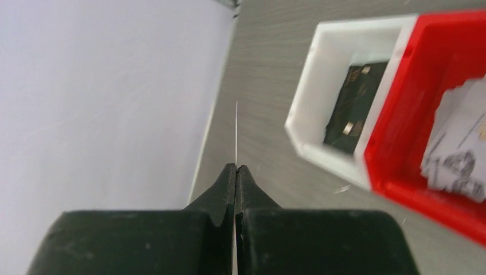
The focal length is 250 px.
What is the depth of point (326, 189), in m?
0.37
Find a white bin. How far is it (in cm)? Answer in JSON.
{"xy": [356, 42], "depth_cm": 31.2}
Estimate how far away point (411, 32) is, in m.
0.23
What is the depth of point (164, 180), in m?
0.77
